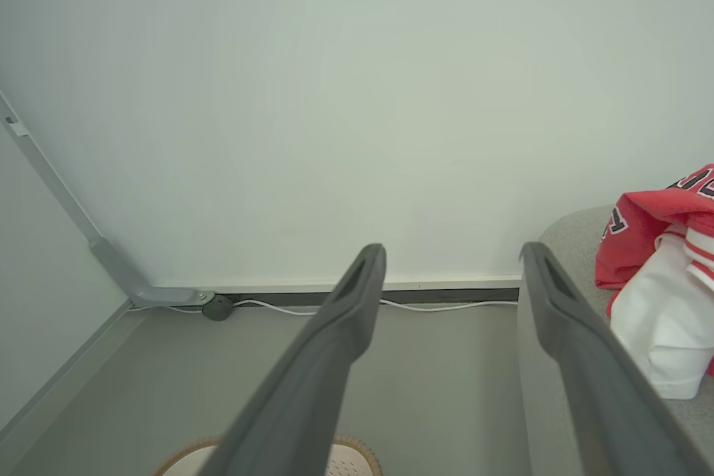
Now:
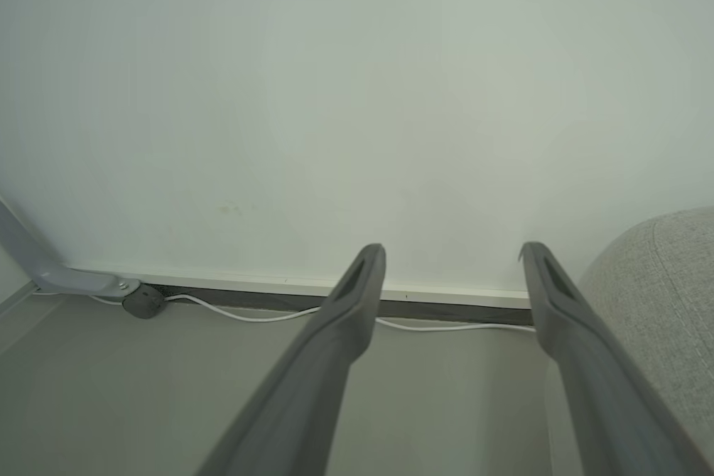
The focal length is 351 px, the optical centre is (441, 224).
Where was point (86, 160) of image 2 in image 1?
[180, 203]
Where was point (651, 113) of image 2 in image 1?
[573, 144]
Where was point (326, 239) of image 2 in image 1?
[358, 247]
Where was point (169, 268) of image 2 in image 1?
[237, 280]
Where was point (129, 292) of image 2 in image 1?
[207, 301]
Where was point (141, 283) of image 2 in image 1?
[215, 294]
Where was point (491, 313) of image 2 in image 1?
[484, 294]
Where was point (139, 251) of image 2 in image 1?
[214, 269]
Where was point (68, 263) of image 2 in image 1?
[156, 283]
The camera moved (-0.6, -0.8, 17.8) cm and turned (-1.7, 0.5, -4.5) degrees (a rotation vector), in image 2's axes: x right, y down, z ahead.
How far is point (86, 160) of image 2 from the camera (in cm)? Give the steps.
Same point in image 1: (180, 203)
Lens distortion: too large to triangulate
Estimated depth: about 44.6 cm
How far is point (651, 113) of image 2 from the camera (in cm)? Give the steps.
Same point in image 1: (573, 144)
Lens distortion: small
Corrected for the turn = (573, 144) rotated by (1.7, -0.5, 4.5) degrees = (577, 144)
Shift in x = 577 - 651 = -74 px
Pixels from centre = 577 - 441 = 136 px
Depth = (focal length * move right - pixels from centre * move ahead) / shift = (351 * (-0.6) - 136 * 17.8) / (-74) = (-210.6 - 2420.8) / (-74) = -2631.4 / (-74) = 35.6 cm
